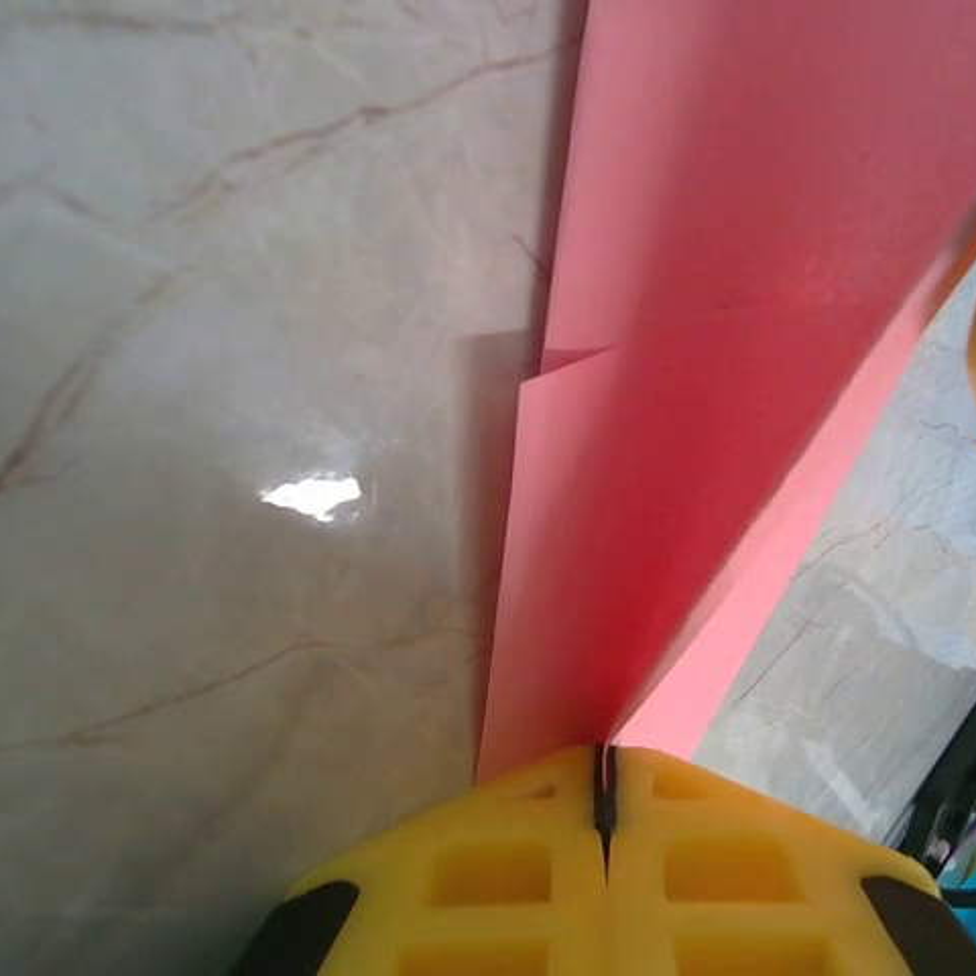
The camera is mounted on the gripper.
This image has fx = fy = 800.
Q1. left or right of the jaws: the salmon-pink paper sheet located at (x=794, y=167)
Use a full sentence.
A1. For alignment with the salmon-pink paper sheet, the direction of travel is right.

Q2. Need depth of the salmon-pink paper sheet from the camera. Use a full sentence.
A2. From the viewpoint of this photo, the salmon-pink paper sheet is 5.8 centimetres away.

